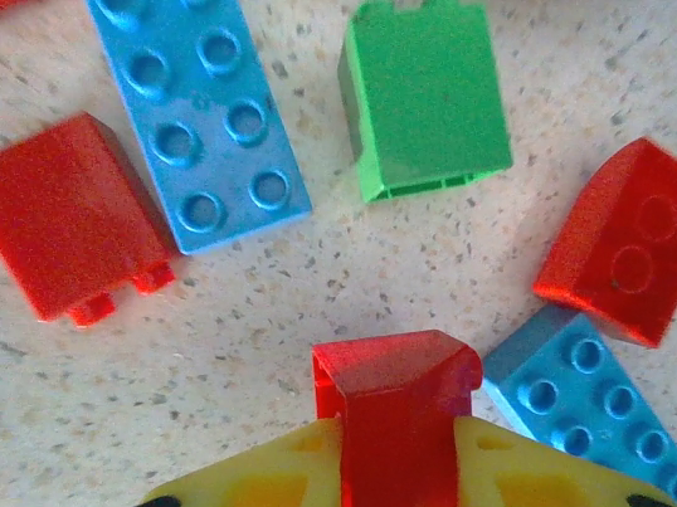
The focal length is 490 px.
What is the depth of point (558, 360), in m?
0.129
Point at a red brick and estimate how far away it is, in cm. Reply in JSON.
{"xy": [397, 389], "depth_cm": 7.7}
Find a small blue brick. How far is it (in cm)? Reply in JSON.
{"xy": [592, 401], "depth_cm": 13.1}
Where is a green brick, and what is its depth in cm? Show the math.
Location: (422, 93)
Endpoints: (406, 9), (439, 188)
Size in pixels = √((439 − 406)² + (188 − 9)²) = 182 px
Physical size ≈ 4.4 cm
Depth = focal length × physical size / size in pixels = 490 × 4.4 / 182 = 11.8 cm
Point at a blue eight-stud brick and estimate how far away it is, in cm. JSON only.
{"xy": [195, 106], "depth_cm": 11.0}
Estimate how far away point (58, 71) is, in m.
0.123
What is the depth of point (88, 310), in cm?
11.5
